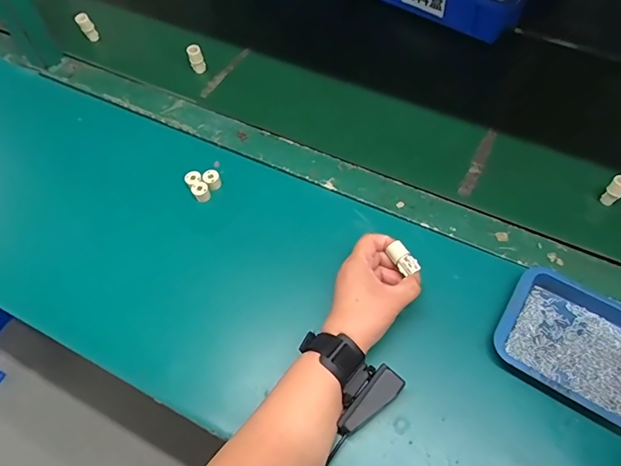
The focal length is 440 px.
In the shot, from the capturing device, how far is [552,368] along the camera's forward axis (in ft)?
1.395

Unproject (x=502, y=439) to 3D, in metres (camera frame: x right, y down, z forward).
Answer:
(0.183, 0.196, 0.404)

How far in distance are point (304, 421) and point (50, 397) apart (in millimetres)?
1031

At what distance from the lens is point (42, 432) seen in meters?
1.116

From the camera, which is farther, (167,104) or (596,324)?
(167,104)

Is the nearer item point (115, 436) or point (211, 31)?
point (211, 31)

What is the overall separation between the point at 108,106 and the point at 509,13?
62.6 centimetres

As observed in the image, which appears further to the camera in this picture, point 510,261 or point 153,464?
point 153,464

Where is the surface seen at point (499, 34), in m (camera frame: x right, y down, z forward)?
(0.319, -0.334, 0.717)

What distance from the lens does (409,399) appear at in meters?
0.430

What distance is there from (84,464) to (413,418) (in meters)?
0.983

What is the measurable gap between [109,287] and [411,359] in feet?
1.130

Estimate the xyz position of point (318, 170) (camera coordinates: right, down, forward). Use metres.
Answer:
(0.011, -0.083, 0.580)

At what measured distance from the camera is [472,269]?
1.618 ft

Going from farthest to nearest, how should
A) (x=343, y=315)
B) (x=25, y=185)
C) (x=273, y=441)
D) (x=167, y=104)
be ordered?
(x=167, y=104) > (x=25, y=185) > (x=343, y=315) > (x=273, y=441)

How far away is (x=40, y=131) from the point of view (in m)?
0.646

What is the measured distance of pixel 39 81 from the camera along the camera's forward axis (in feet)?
2.276

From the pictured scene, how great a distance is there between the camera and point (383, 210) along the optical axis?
1.783 ft

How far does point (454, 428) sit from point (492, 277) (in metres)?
0.171

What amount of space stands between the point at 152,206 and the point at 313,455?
365mm

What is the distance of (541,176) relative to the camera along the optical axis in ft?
1.843

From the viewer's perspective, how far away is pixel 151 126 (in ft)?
2.104

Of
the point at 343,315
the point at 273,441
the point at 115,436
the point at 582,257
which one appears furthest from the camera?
the point at 115,436
